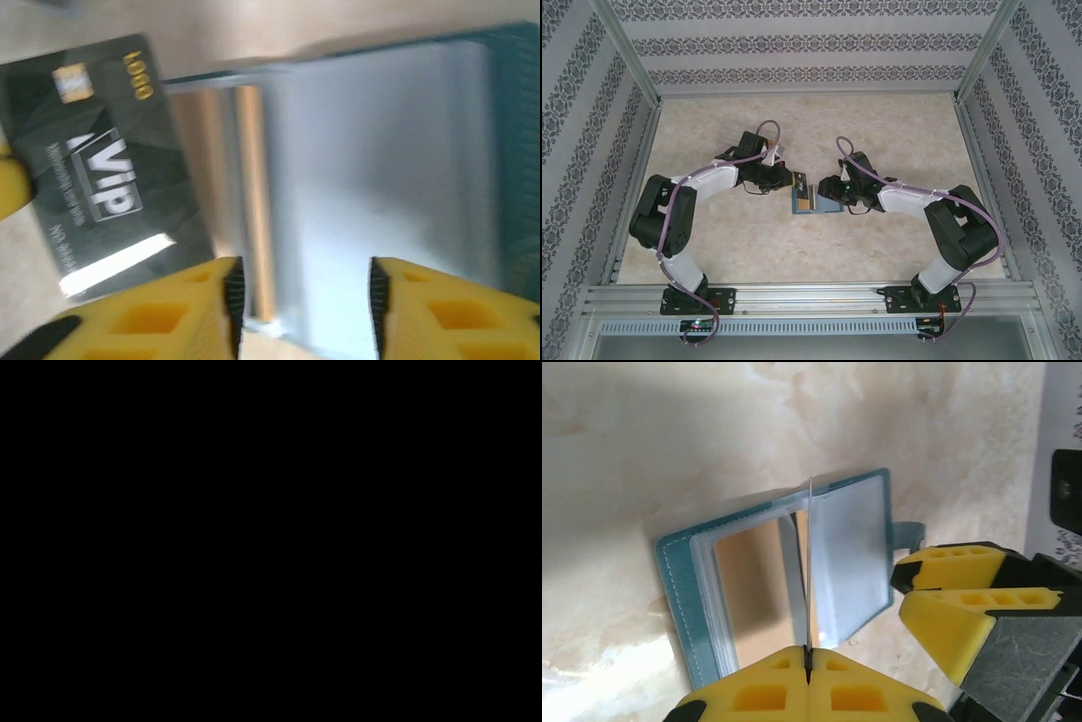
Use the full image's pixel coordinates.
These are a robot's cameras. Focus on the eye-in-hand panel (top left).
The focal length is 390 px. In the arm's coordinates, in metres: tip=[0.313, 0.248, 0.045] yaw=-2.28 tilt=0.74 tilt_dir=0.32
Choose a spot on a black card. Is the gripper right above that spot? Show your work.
Black card: pixel (101, 176)
Going straight down, the gripper lands at: (360, 244)
Gap right in the image ≈ -0.080 m
Gap up in the image ≈ 0.017 m
Image right, in the arm's axes = (cos(yaw), sin(yaw)) = (cos(-2.28), sin(-2.28)) = (-0.651, -0.759)
Image up, in the arm's axes = (-sin(yaw), cos(yaw)) = (0.759, -0.651)
Move = gap right * image right + gap up * image up = -0.080 * (-0.651, -0.759) + 0.017 * (0.759, -0.651) = (0.065, 0.050) m
Goal = tip + move = (0.313, 0.248) + (0.065, 0.050) = (0.378, 0.298) m
Length of the move = sqrt(0.065^2 + 0.050^2) = 0.082 m
Lined up (within 0.02 m)? 0.082 >= 0.02, so no
